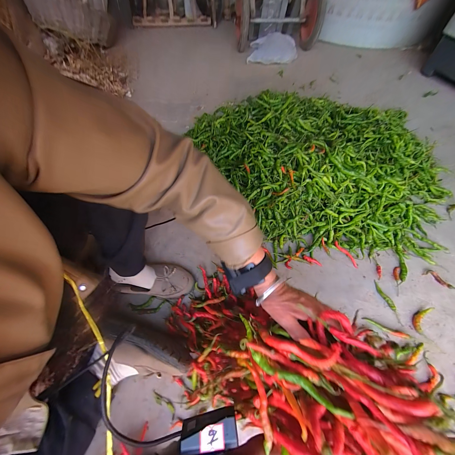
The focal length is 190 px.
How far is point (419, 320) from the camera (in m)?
0.477
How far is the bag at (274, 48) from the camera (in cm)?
126.3
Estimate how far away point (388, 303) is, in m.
0.511
